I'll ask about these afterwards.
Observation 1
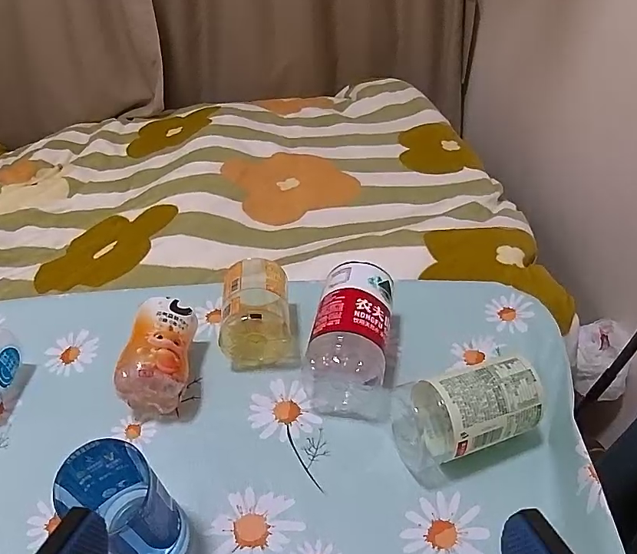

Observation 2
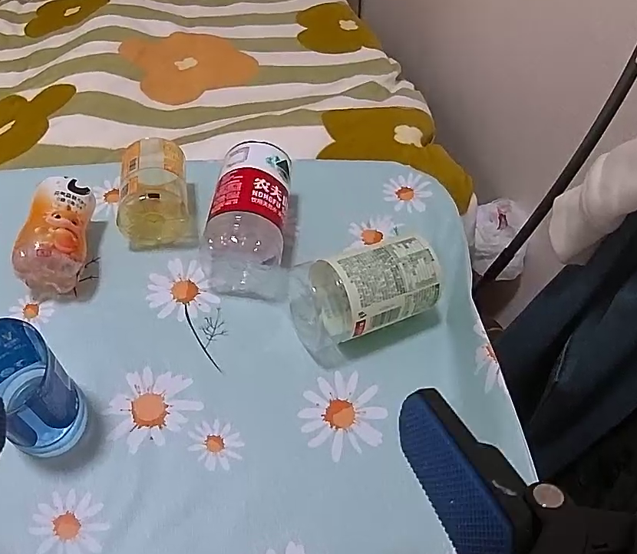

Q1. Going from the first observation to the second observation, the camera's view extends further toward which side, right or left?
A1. right

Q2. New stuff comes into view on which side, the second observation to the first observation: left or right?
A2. left

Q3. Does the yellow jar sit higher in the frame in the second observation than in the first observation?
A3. yes

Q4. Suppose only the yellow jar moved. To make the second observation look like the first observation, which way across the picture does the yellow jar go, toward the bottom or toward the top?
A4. toward the bottom

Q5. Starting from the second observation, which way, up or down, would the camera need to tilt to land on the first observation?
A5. up

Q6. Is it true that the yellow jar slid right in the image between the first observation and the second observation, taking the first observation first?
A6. no

